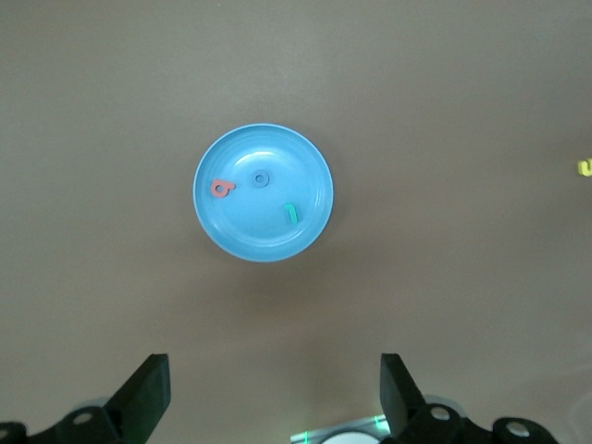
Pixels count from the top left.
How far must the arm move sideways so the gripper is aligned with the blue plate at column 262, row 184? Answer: Estimate: 4.4 cm left.
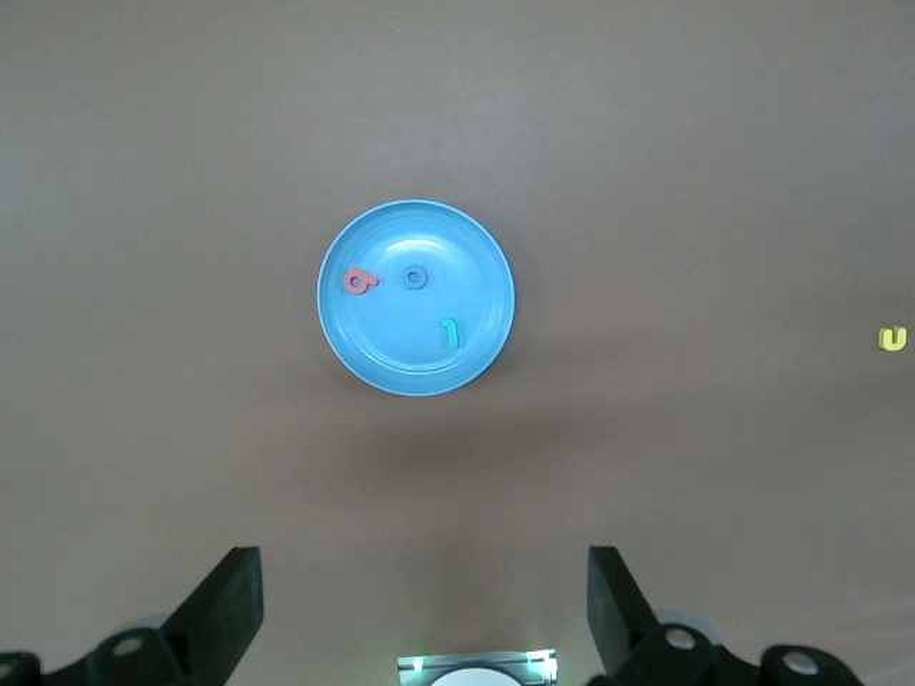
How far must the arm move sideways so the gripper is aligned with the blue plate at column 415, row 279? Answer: Estimate: 3.8 cm left.
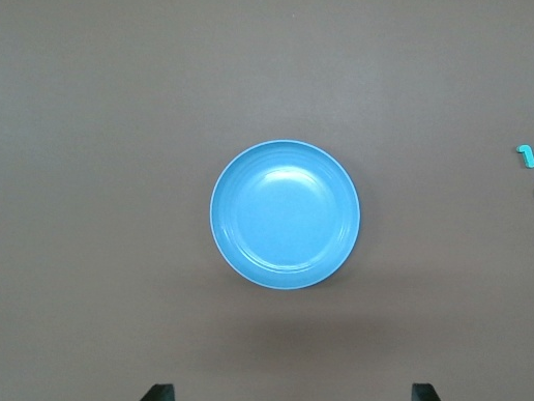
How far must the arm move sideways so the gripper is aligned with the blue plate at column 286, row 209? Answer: Estimate: 3.6 cm left.
